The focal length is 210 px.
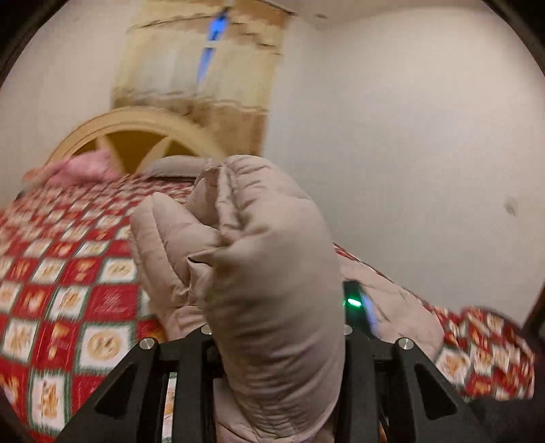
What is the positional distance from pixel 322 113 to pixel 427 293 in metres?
1.685

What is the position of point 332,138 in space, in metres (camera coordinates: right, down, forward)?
(0.504, -0.800, 1.609)

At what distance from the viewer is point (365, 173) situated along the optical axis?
1.388 metres

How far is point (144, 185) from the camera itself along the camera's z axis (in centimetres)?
101.7

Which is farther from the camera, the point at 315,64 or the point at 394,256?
the point at 315,64

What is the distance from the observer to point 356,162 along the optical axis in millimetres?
1446

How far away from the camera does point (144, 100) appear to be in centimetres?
113.2

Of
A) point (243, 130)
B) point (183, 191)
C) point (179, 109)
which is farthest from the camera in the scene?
point (243, 130)

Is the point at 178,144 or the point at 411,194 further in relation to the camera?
the point at 178,144

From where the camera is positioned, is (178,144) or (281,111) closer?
(178,144)

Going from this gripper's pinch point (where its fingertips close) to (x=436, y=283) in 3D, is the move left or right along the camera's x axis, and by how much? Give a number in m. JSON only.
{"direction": "right", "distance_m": 1.002}

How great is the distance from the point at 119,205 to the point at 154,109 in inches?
38.67

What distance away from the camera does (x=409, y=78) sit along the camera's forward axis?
92.6 cm

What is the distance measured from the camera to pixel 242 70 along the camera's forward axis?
1.352m

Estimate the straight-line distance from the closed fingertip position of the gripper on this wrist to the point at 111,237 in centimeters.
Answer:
55.1

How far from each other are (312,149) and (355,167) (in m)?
0.528

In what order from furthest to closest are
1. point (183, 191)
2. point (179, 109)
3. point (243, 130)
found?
1. point (243, 130)
2. point (179, 109)
3. point (183, 191)

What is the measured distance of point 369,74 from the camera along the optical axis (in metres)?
1.182

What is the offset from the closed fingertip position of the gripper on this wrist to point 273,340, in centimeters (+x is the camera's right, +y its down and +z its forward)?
(0.0, -0.4, -7.5)

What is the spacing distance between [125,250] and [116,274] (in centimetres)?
10.0

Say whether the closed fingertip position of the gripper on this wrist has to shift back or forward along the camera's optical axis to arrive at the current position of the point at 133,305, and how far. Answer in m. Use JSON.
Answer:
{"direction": "forward", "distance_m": 0.141}

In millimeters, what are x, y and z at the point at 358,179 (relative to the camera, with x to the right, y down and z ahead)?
(641, -401, 1450)

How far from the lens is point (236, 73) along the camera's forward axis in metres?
1.346

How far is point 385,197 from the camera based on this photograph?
1.277 metres

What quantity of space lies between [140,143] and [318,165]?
1.498 meters

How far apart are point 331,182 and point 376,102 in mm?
775

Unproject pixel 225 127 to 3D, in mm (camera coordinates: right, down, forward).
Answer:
(-387, -860, 1531)
